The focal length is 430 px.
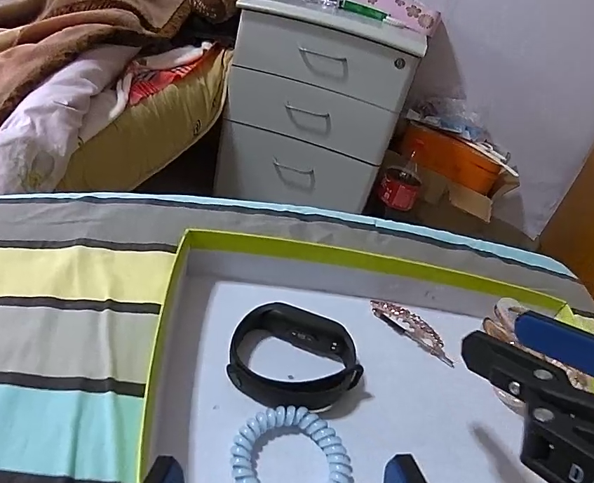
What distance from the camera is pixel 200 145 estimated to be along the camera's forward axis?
111.4cm

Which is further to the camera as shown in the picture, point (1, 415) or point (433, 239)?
point (433, 239)

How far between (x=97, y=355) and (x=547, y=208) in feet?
4.981

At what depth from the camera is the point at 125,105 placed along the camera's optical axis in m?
0.722

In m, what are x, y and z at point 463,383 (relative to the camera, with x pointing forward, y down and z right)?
(0.236, 0.081, 0.102)

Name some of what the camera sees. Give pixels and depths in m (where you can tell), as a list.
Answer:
- pale blue spiral hair tie [292,461]
- striped cloth [8,404]: 0.162 m
- pink rhinestone hair clip [412,330]: 0.257 m
- black wristband [296,361]: 0.220 m

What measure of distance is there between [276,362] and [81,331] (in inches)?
4.17

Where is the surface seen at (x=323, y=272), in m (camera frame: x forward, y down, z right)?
(0.260, 0.018, 0.016)

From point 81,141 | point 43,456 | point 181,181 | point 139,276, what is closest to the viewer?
point 43,456

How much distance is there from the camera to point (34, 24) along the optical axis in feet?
2.434

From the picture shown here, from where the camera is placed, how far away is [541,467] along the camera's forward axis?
102 mm

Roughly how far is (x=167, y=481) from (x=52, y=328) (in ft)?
0.488

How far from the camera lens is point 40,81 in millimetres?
557

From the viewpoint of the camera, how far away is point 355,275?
263 millimetres

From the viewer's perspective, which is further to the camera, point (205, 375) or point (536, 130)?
point (536, 130)

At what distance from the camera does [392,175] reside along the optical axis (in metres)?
1.100

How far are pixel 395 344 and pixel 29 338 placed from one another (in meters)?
0.209

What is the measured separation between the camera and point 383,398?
0.701 ft
